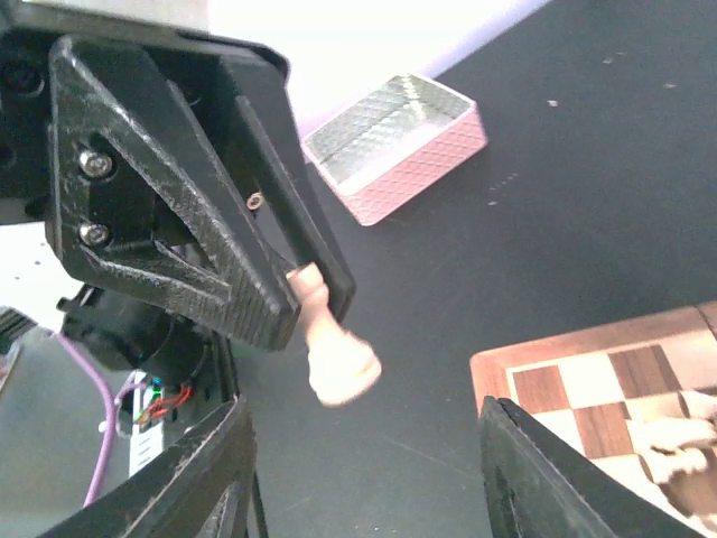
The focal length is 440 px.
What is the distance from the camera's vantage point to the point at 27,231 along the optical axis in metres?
0.353

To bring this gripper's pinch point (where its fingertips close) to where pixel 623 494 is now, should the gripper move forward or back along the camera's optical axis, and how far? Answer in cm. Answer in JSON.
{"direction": "back", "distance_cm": 4.0}

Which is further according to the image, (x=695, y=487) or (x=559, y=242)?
(x=559, y=242)

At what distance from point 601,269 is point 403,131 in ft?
1.097

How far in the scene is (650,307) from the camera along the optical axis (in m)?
0.304

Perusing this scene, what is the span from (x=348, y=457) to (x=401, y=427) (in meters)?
0.048

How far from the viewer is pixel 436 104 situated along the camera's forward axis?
1.831 ft

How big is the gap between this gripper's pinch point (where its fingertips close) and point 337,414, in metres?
0.285

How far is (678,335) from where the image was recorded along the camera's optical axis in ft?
0.859

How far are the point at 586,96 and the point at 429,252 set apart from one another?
0.801ft

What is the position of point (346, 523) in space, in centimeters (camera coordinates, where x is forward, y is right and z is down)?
(30.8, -0.5, 18.0)

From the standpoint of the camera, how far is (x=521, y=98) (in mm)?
514

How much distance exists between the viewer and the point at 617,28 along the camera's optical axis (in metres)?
0.512

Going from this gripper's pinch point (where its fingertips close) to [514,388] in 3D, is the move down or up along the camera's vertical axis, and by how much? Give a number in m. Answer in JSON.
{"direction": "down", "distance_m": 0.045}

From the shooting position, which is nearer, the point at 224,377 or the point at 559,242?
the point at 559,242

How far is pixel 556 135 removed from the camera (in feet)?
1.473

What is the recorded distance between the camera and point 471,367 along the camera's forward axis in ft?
1.026

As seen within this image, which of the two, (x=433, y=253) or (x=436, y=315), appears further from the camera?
(x=433, y=253)

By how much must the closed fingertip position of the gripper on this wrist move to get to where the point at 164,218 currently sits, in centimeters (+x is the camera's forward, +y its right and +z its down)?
(3.1, -5.8, -4.8)

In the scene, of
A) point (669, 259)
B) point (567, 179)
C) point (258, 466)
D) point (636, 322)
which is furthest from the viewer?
point (567, 179)

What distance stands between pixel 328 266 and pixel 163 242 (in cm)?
5.7

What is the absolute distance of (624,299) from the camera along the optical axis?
315 millimetres

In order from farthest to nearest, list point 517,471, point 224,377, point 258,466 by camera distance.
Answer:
point 224,377 → point 258,466 → point 517,471

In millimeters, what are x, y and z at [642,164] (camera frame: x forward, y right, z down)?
(379, 252, -93)

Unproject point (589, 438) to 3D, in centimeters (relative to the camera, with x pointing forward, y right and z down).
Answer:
(25.1, 13.7, 9.8)

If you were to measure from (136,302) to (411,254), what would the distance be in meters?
0.259

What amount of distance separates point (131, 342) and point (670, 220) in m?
0.450
